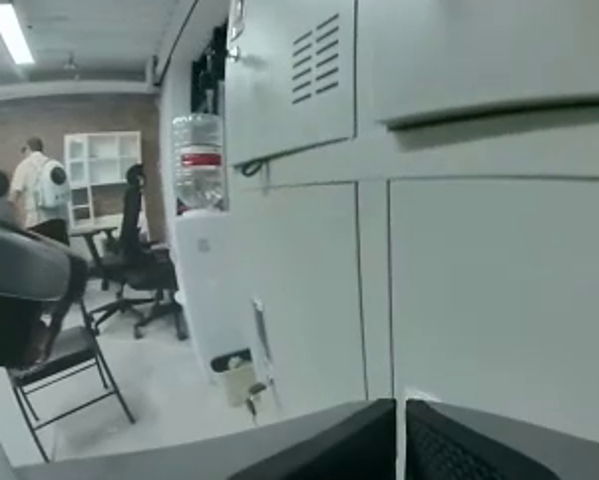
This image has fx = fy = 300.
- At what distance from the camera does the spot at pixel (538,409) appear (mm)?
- Its depth is about 100 millimeters.
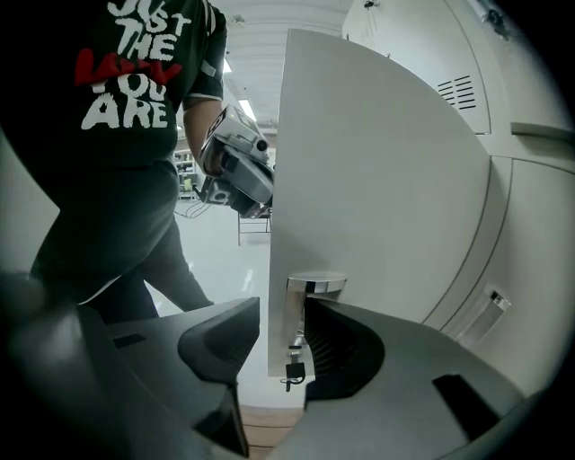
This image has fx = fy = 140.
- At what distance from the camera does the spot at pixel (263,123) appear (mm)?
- Its depth is about 3985 millimeters.
